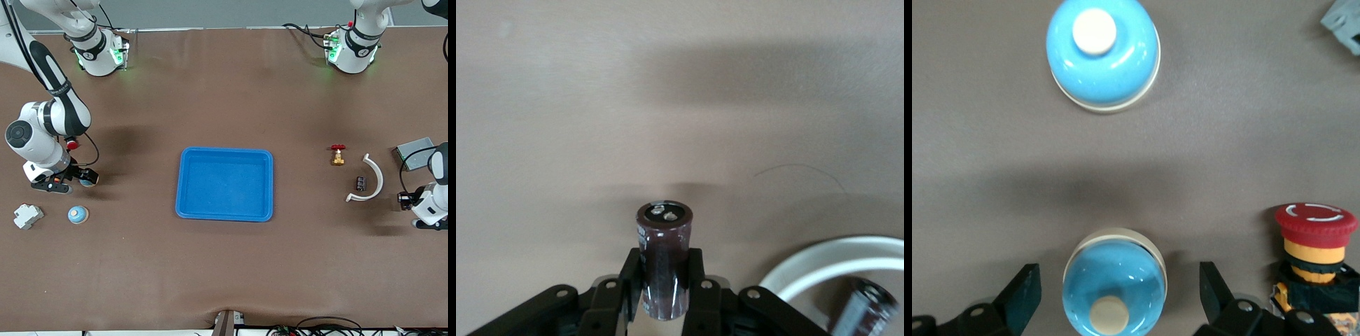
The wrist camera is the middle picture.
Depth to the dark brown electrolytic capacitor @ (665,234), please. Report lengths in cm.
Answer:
I'd estimate 13.1 centimetres.
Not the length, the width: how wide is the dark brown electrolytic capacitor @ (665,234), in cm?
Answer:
My estimate is 2.4 centimetres.
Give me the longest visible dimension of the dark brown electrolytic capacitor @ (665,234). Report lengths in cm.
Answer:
Around 6.6 centimetres, longest side.
